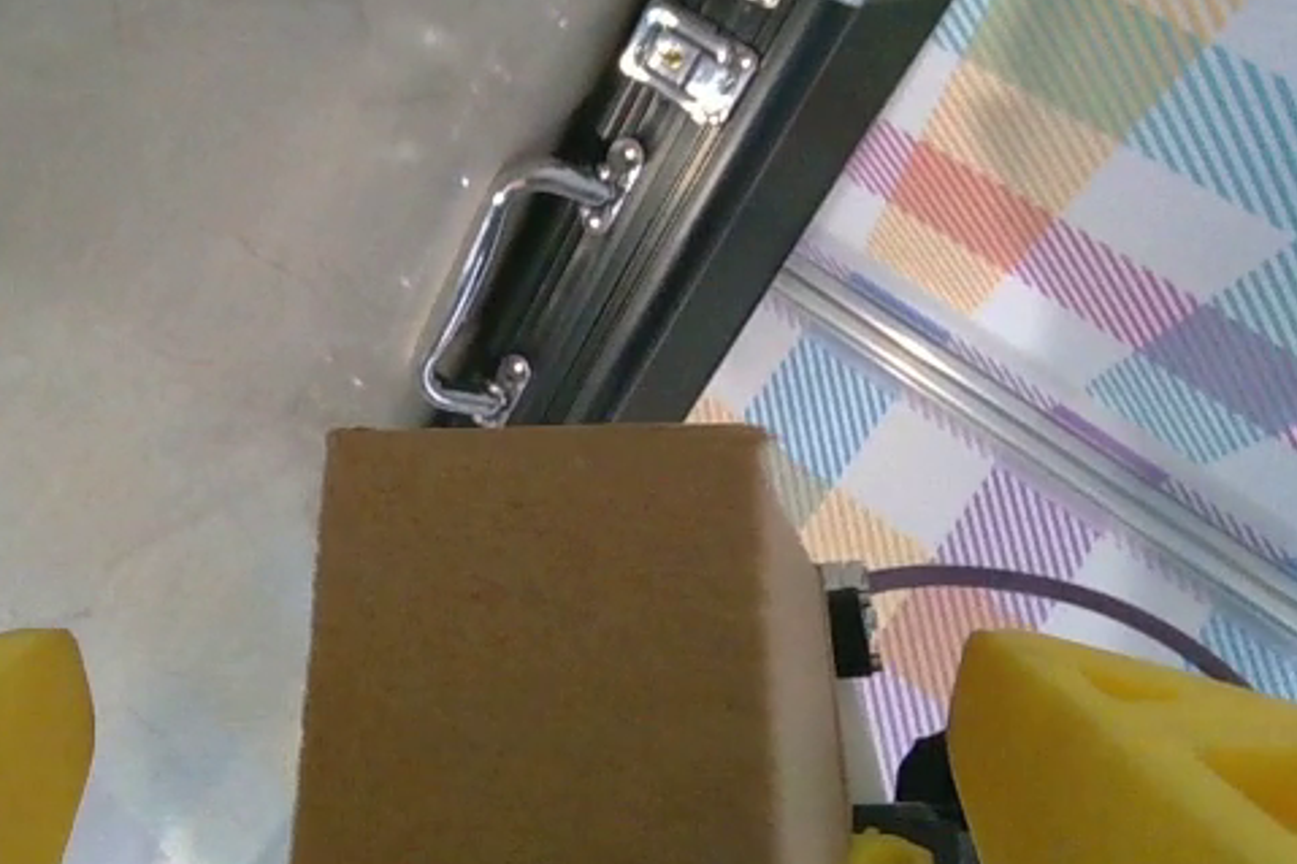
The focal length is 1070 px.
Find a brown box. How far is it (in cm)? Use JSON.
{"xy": [556, 727], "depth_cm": 8.5}
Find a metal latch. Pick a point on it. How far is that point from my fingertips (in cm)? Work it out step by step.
Where the fingertips would meet: pixel (521, 687), depth ~ 9.3 cm
Metal latch: pixel (675, 52), depth ~ 33.3 cm
Forward = object depth - fingertip depth = 33.3 - 9.3 = 24.0 cm
Right of the fingertips ~ 5.0 cm
Down from the fingertips ~ -10.8 cm
Straight-line distance = sqrt(forward**2 + right**2 + down**2) = sqrt(24.0**2 + 5.0**2 + (-10.8)**2) = 26.8 cm
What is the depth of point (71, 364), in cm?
22.2
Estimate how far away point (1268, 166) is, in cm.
47.0
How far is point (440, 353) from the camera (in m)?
0.382
